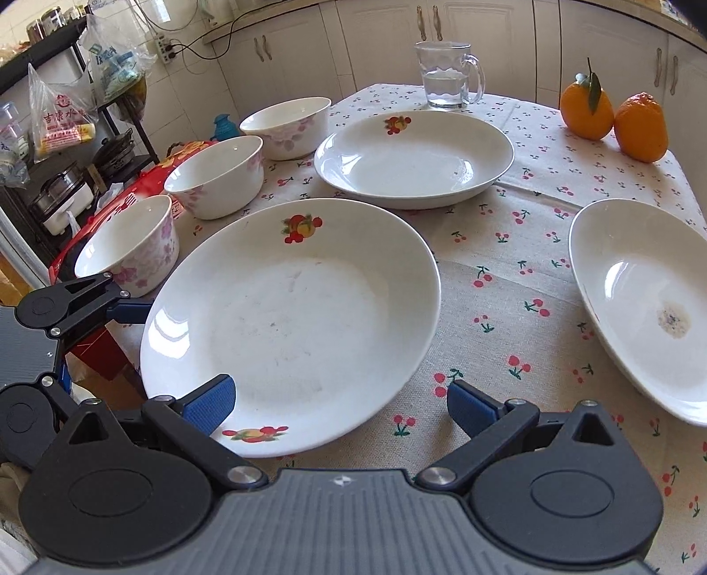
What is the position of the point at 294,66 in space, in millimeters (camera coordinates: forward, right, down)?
(1255, -234, -1125)

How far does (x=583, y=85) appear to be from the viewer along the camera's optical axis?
0.246 m

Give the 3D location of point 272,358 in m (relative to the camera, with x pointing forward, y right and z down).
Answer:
(0.190, -0.042, 0.032)

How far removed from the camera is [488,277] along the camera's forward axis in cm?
20.1

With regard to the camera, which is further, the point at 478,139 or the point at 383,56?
the point at 383,56

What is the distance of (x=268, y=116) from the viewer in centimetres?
37.1

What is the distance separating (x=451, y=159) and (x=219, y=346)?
274 mm

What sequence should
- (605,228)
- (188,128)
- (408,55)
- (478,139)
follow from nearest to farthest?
(605,228), (478,139), (408,55), (188,128)

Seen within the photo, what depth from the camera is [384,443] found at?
0.492ft

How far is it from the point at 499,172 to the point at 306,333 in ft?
0.644

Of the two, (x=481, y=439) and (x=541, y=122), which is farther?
(x=541, y=122)

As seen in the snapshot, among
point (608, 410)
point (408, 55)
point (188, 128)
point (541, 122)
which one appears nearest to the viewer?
point (608, 410)

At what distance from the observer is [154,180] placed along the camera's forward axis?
0.531 m

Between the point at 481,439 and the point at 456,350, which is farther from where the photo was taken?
the point at 456,350

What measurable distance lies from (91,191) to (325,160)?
1.216 meters

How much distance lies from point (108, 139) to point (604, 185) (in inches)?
66.85

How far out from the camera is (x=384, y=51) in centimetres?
100.3

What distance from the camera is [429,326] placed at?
148 millimetres

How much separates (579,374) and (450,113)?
0.972ft

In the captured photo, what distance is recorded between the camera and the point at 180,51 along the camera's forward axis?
45.83 inches

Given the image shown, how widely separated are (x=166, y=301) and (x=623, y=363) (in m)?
0.275

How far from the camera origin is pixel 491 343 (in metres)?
0.172

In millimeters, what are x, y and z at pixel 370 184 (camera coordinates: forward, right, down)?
(293, 25, -111)
